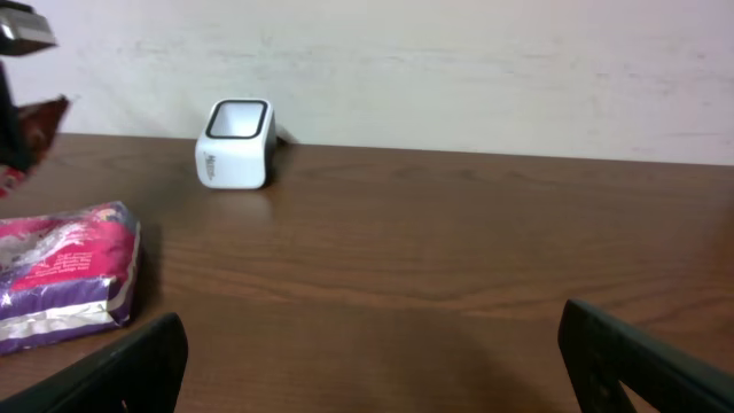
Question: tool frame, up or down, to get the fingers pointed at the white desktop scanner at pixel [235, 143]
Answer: down

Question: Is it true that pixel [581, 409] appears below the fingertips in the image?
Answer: yes

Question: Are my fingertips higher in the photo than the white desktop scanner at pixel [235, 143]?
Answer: no

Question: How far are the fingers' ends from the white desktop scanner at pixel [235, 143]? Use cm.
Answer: 41.6

